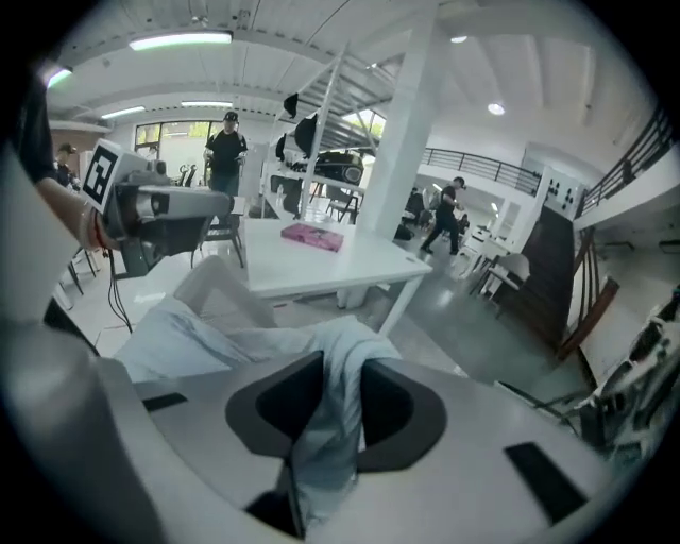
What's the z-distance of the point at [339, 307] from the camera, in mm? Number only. 1363
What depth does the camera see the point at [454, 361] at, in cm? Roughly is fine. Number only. 89
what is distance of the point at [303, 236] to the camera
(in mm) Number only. 615
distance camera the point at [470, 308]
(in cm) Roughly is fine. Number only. 155
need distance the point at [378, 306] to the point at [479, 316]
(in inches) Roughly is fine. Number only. 50
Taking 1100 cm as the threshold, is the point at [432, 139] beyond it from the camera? no
